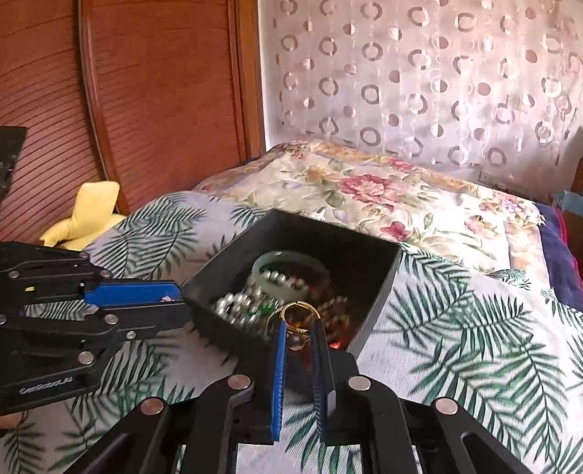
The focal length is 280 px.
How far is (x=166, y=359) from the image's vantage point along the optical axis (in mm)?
203

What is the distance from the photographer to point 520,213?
895 mm

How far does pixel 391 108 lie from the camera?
173.9 centimetres

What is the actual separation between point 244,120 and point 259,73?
100.3 centimetres

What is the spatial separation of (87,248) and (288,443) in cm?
38.4

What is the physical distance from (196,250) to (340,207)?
681 millimetres

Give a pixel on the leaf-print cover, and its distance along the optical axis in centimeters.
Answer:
[482,339], 19.3 centimeters

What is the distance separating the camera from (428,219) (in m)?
0.88

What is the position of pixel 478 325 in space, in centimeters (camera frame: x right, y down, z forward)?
(17.1, 7.7, 20.6)

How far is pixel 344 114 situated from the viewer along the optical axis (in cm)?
193.7

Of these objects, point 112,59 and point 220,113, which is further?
point 220,113

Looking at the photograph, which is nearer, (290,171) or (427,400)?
(427,400)

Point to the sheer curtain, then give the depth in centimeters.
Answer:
[428,64], 143.4 centimeters

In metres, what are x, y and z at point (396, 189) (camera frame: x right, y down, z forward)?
(0.419, -0.197, 1.066)

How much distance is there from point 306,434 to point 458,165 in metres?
2.02

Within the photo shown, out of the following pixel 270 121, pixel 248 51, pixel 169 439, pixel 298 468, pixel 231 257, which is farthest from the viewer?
pixel 270 121

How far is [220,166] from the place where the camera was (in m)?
1.27

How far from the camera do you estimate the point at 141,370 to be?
0.19m

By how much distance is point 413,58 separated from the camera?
4.790 feet
